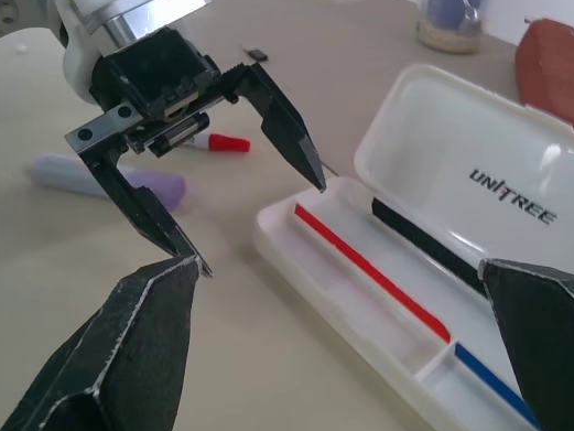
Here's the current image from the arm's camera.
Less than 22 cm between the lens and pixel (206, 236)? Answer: no
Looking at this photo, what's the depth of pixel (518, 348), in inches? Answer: 3.3 in
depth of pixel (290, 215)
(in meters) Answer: 0.302 m
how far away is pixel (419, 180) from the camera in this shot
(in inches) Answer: 10.7 in
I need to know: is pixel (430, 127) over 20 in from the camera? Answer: no
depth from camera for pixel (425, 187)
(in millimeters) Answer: 269 mm
